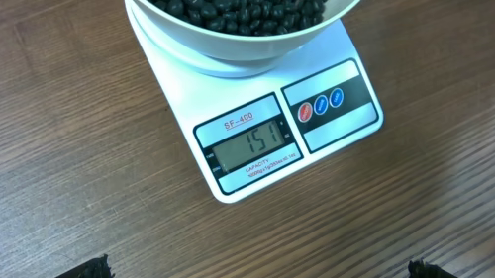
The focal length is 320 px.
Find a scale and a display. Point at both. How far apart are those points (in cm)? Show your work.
Scale: at (270, 113), depth ≈ 24.3 cm
Display: at (257, 140), depth ≈ 24.0 cm
Gap in the image plane ≈ 2.3 cm
Depth gap = 24.3 − 24.0 = 0.3 cm
Total distance = √(gap in the image plane² + depth gap²) = √(2.3² + 0.3²) = 2.3 cm
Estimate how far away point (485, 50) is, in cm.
30.9
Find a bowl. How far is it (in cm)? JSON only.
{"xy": [222, 46], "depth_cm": 16.8}
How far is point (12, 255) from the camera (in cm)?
22.1
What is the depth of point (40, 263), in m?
0.22
